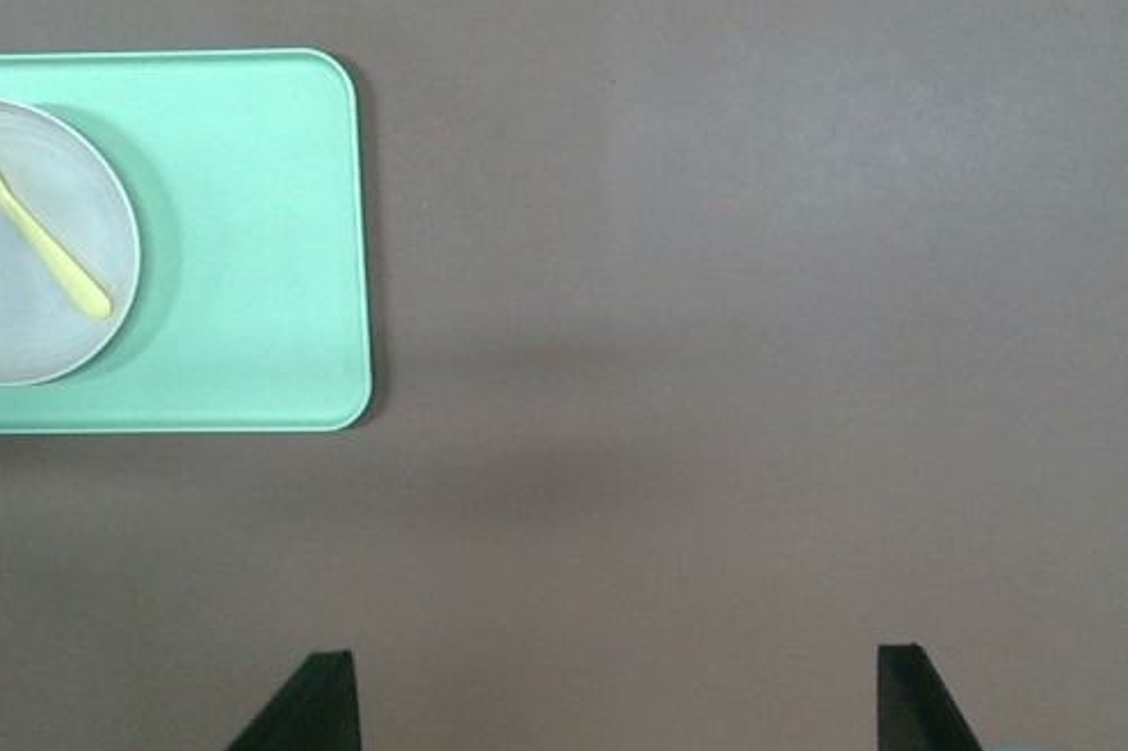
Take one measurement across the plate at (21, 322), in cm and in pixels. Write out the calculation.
Physical size ≈ 19.1 cm
Edge pixels: (41, 110), (41, 382)
Size in the image = 382 - 110 = 272 px
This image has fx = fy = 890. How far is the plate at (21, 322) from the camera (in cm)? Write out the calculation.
Distance = focal length × physical size / size in the image = 890 × 19.1 / 272 = 62.5 cm
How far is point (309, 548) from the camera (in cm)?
65.7
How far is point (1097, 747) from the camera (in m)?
0.66
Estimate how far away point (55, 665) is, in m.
0.68
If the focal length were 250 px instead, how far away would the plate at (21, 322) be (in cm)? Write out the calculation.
Distance = focal length × physical size / size in the image = 250 × 19.1 / 272 = 17.6 cm
